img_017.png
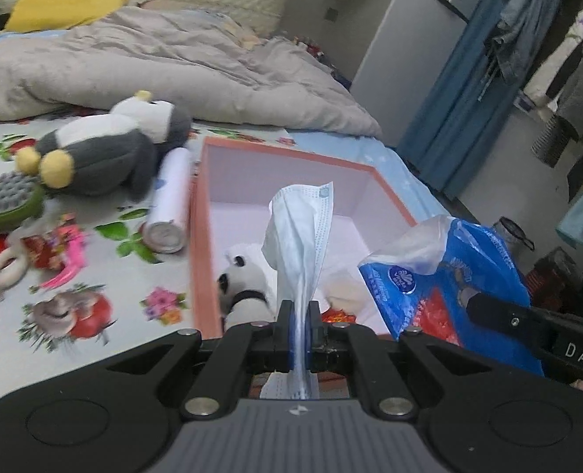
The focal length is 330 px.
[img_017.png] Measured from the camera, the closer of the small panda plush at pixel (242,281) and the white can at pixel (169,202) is the small panda plush.
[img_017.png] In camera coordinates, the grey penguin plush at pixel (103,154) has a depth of 38.0 centimetres.
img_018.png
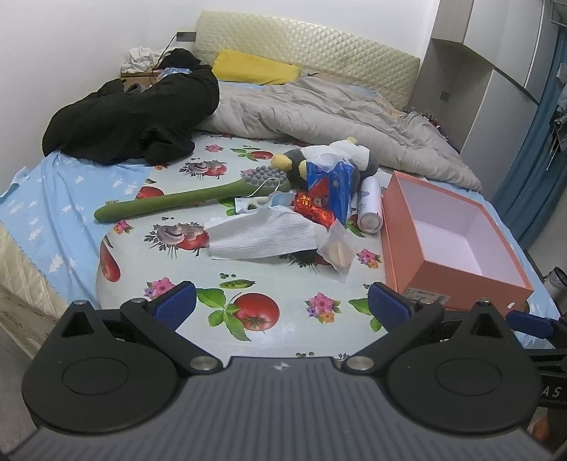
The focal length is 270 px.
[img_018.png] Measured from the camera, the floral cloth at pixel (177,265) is 41.5 centimetres away.
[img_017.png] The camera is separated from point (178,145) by 53.5 centimetres.
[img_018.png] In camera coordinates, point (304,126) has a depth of 84.9 centimetres.
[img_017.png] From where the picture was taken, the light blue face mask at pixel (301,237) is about 15.3 centimetres away.
